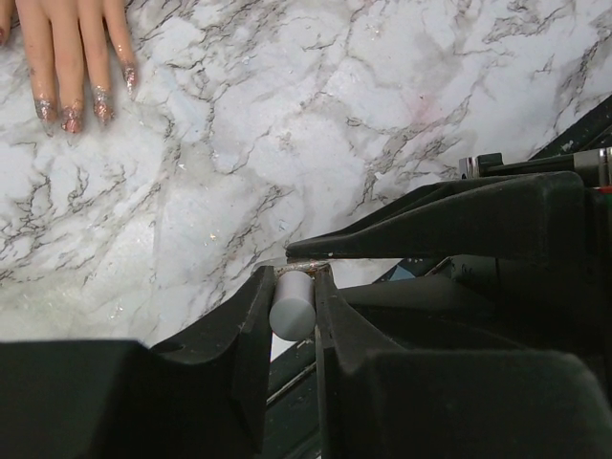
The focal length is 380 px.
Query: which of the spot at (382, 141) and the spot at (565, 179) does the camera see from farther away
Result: spot at (382, 141)
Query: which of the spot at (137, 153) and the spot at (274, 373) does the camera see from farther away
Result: spot at (137, 153)
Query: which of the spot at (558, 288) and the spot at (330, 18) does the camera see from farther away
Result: spot at (330, 18)
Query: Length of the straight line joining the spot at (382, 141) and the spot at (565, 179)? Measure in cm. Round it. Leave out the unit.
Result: 25
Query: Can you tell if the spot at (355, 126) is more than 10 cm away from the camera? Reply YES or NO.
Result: YES
